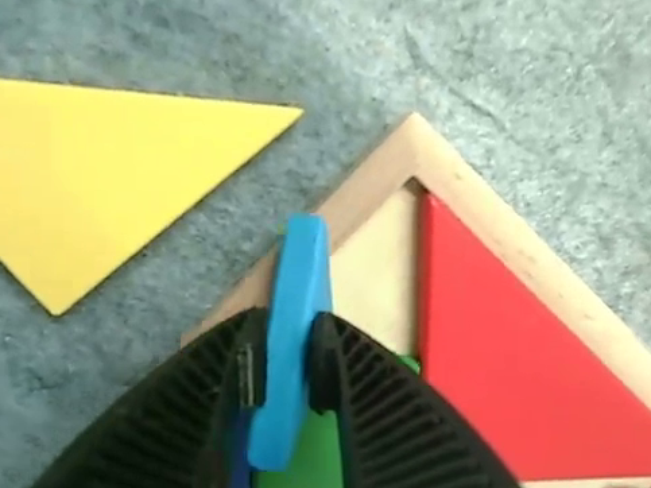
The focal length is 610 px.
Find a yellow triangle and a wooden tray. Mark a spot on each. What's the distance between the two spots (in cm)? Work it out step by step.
Yellow triangle: pixel (62, 173), depth ≈ 12.4 cm
Wooden tray: pixel (485, 213), depth ≈ 12.9 cm
Gap in the image plane ≈ 8.8 cm
Depth gap = 12.9 − 12.4 = 0.5 cm
Distance = √(gap in the image plane² + depth gap²) = √(8.8² + 0.5²) = 8.8 cm
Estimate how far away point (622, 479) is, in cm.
14.9
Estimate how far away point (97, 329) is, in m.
0.141
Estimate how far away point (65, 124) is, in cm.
12.2
